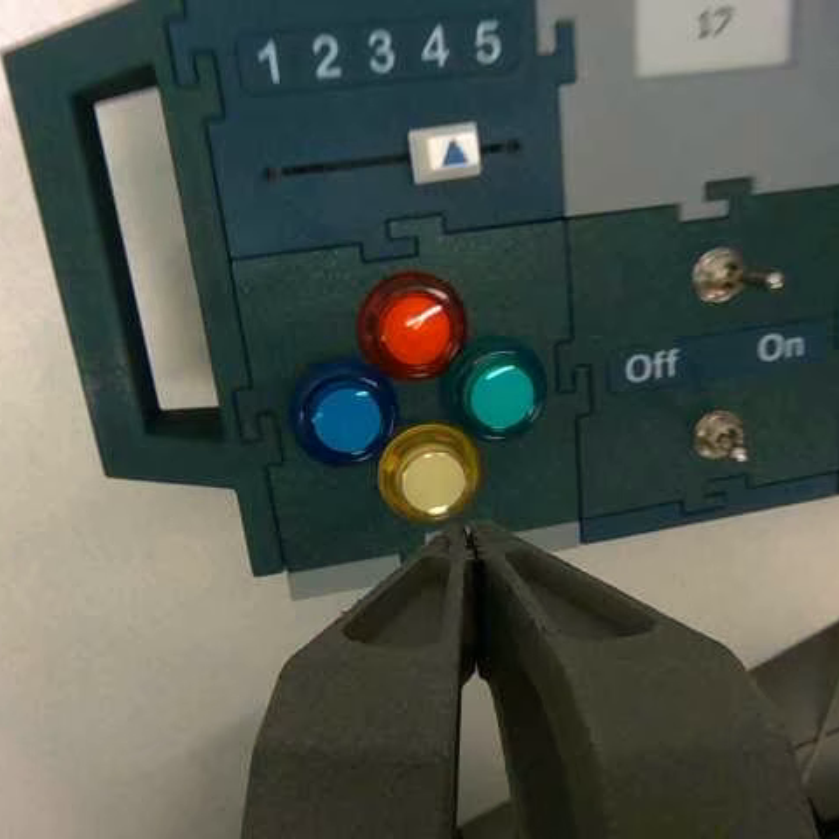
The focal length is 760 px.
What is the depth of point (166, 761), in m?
0.351
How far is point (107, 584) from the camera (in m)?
0.321
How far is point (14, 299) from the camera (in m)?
0.283
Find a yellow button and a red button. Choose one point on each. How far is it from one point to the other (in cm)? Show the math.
Yellow button: at (429, 474), depth ~ 23.1 cm
Red button: at (411, 325), depth ~ 21.7 cm
Offset across the image ~ 4.4 cm
Depth offset = 23.1 - 21.7 = 1.4 cm
Distance = sqrt(offset across the image**2 + depth offset**2) = sqrt(4.4**2 + 1.4**2) = 4.6 cm
